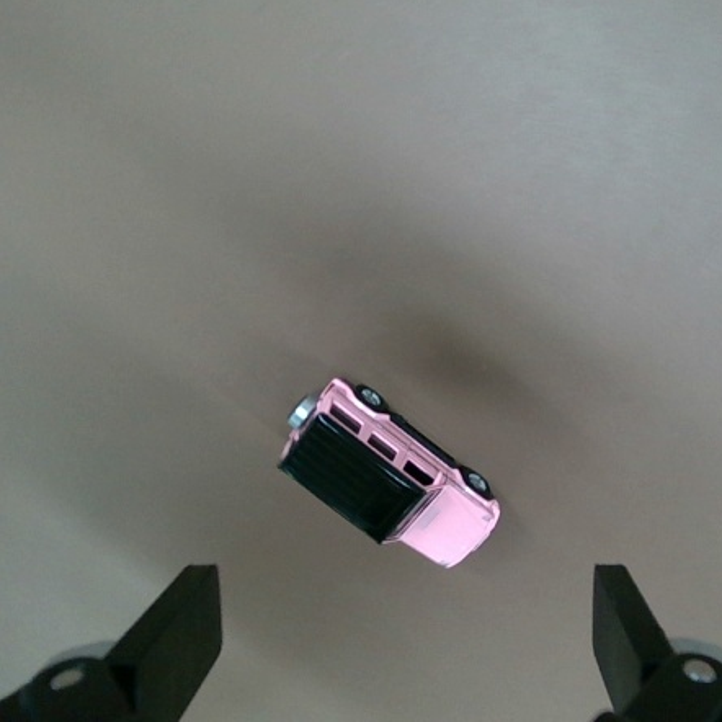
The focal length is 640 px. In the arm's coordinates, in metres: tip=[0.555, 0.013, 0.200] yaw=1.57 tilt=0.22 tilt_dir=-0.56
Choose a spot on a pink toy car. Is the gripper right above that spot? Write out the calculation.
Pink toy car: pixel (353, 451)
Going straight down, the gripper lands at: (471, 348)
Offset right in the picture ≈ -0.058 m
Offset up in the picture ≈ -0.043 m
Picture right, in the arm's axes = (cos(yaw), sin(yaw)) = (cos(1.57), sin(1.57)) = (0.001, 1.000)
Picture up, in the arm's axes = (-sin(yaw), cos(yaw)) = (-1.000, 0.001)
Move = offset right * picture right + offset up * picture up = -0.058 * (0.001, 1.000) + (-0.043) * (-1.000, 0.001) = (0.043, -0.058) m
Goal = tip + move = (0.555, 0.013) + (0.043, -0.058) = (0.598, -0.045) m
Distance to move = sqrt(0.043^2 + (-0.058)^2) = 0.072 m
Lined up (within 0.02 m)? 0.072 >= 0.02, so no
